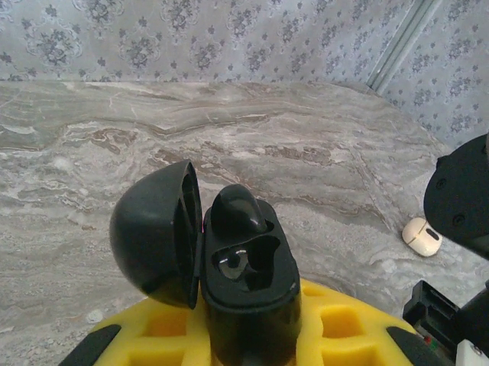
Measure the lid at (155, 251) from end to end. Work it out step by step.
True size ≈ 2.9 cm
Endpoints: (154, 298), (157, 170)
Size in the image = √((157 − 154)² + (298 − 170)²) = 128 px
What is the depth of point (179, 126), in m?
0.421
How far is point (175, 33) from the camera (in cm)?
48.1
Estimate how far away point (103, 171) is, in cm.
32.3
